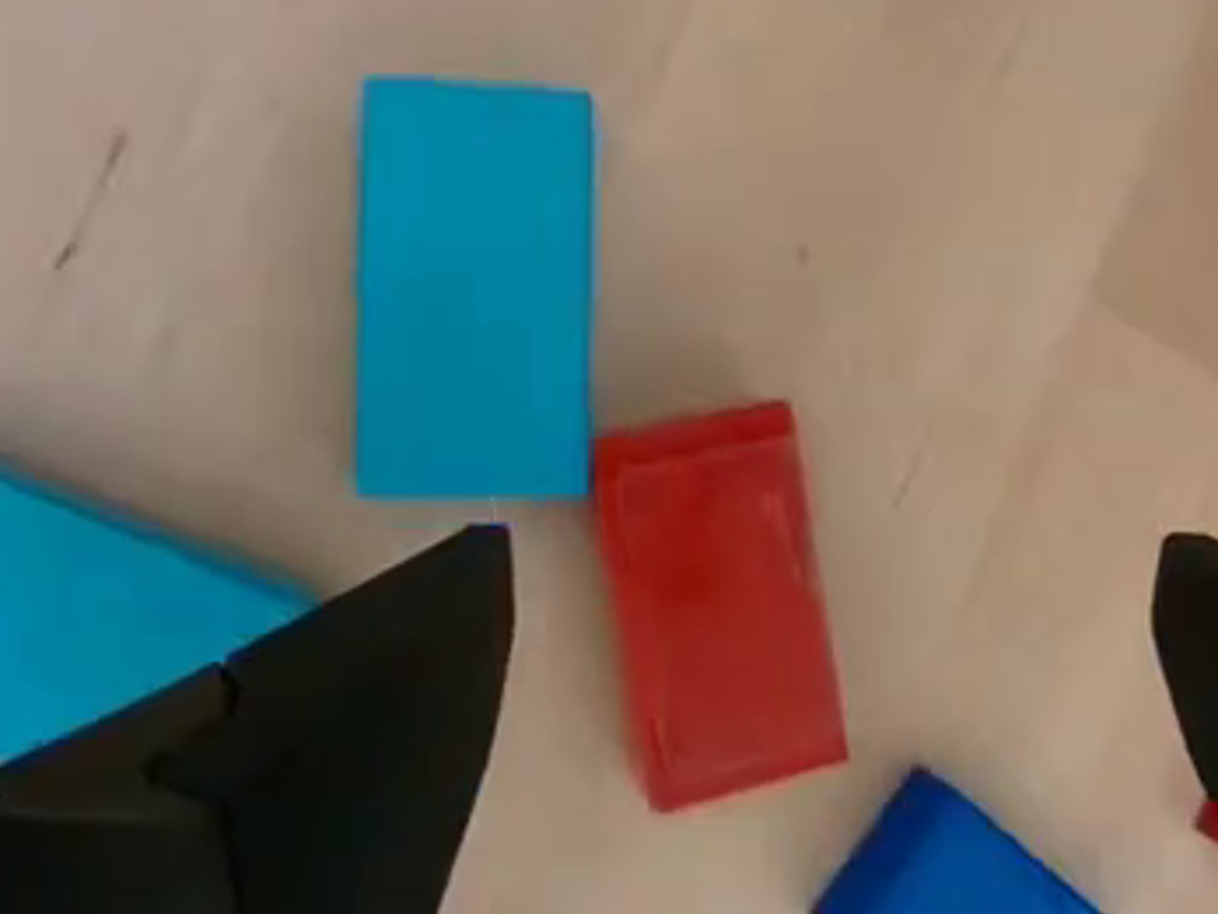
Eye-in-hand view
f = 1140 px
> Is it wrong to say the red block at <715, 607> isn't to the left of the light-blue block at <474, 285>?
no
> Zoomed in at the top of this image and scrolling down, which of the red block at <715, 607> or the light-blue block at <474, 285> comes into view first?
the light-blue block
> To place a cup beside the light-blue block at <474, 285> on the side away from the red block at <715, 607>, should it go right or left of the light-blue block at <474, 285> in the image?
left
